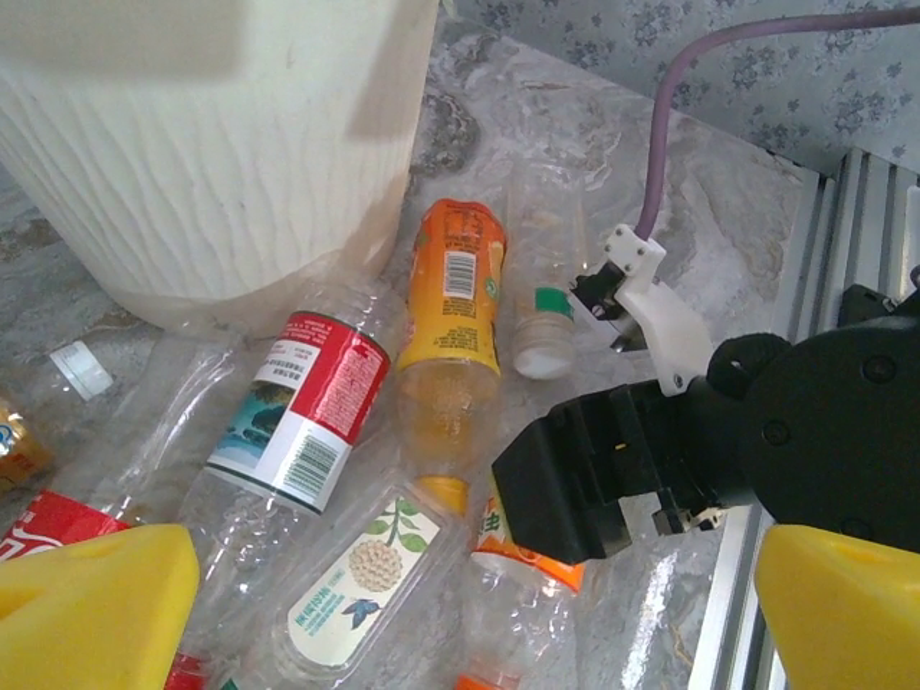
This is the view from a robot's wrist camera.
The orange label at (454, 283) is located 0.258m from the end effector's fingertips.
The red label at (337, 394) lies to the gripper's left.
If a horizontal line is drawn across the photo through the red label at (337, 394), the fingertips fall below it.
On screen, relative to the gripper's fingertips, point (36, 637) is lower.
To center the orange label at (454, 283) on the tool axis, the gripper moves 0.012m to the left and 0.041m down.
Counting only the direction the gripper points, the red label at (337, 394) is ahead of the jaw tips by 0.177m.
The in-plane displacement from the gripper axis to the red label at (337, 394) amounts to 0.069m to the left and 0.073m down.
